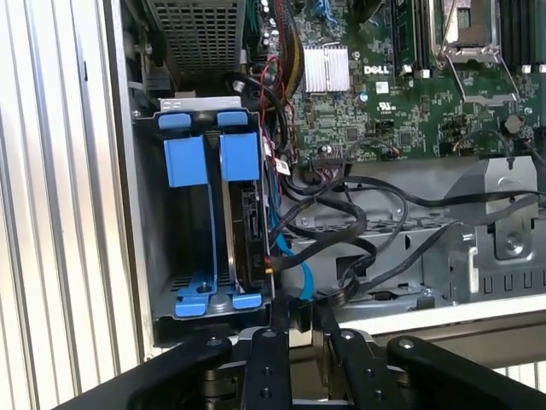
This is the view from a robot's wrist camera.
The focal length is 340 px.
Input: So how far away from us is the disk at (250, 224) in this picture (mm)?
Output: 196 mm.
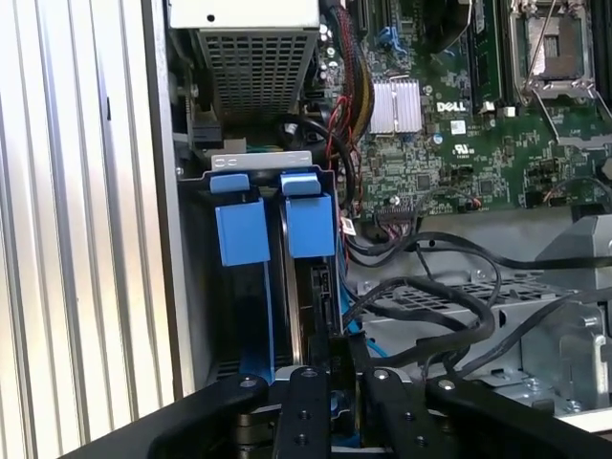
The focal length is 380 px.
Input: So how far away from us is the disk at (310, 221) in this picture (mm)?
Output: 168 mm.
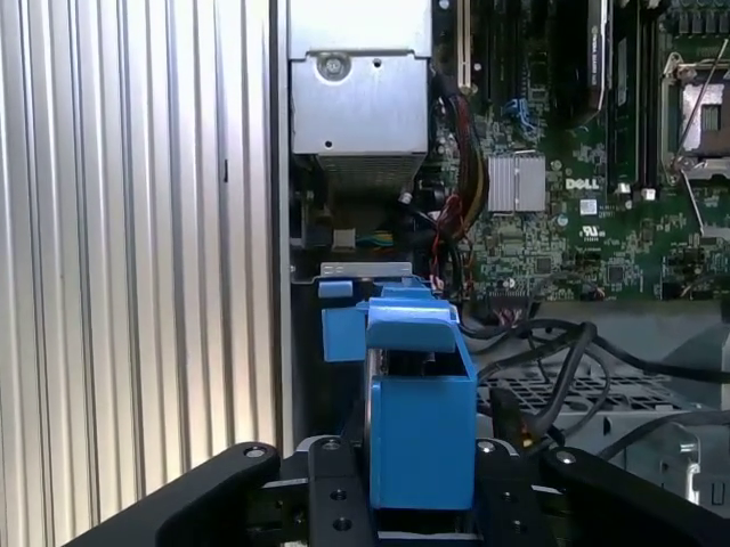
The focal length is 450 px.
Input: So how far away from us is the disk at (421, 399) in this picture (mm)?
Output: 98 mm.
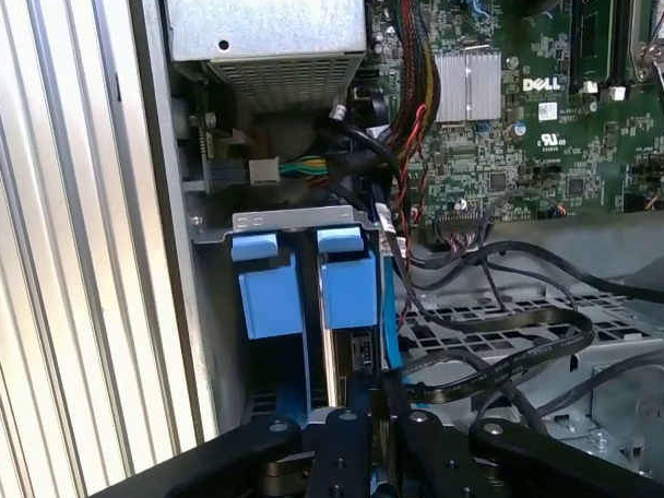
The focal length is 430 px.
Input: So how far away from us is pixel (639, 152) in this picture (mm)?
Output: 308 mm.
